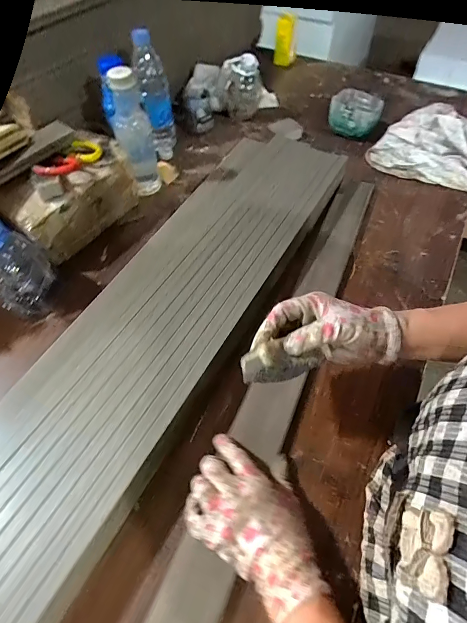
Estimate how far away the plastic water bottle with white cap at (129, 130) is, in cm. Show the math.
Opposite edges: (113, 67), (152, 195)
Actual span ≈ 24.1 cm
Apparent span = √((152 − 113)² + (195 − 67)²) = 134 px
Focal length ≈ 370 px
Distance = focal length × actual span ÷ apparent span = 370 × 24.1 ÷ 134 = 66.5 cm
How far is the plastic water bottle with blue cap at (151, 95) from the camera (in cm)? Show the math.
Opposite edges: (135, 28), (171, 158)
Actual span ≈ 27.5 cm
Apparent span = √((171 − 135)² + (158 − 28)²) = 135 px
Distance = focal length × actual span ÷ apparent span = 370 × 27.5 ÷ 135 = 75.4 cm
